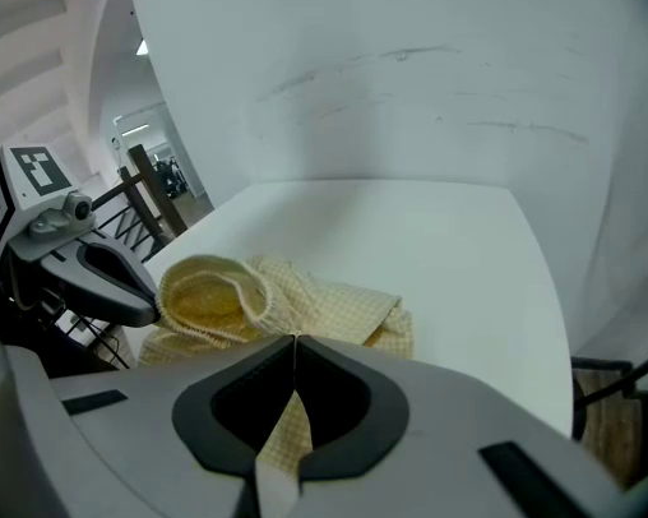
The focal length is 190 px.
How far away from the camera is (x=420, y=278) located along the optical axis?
24.0 centimetres

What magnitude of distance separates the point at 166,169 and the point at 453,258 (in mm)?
5431

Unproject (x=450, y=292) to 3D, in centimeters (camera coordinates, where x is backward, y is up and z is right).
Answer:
(-21.3, -4.2, 15.1)

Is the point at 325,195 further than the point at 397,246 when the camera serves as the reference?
Yes

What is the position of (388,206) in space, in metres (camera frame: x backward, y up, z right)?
(-0.380, 0.106, 0.134)

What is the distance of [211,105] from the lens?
1.715 feet

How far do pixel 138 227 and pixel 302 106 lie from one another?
252.1 centimetres

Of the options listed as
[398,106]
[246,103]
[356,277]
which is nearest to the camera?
[356,277]

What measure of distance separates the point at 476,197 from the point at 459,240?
0.161 meters

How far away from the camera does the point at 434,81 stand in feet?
0.924

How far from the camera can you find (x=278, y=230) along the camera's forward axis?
15.91 inches

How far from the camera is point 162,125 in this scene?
8.709ft

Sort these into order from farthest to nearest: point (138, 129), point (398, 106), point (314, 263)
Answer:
1. point (138, 129)
2. point (398, 106)
3. point (314, 263)

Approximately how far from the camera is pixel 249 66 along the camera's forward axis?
1.257 feet

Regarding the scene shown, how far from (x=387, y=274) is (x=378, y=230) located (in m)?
0.103

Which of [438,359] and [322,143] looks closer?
[438,359]

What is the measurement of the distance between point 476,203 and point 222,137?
0.853 m

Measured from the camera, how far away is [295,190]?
0.546 m

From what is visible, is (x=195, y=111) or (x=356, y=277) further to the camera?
(x=195, y=111)

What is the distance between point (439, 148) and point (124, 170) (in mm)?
3722

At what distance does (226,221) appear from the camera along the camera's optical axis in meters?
0.499

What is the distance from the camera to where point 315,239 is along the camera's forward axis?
1.154 ft

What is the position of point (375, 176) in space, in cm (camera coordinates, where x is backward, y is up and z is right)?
(-49.5, 22.2, 14.6)
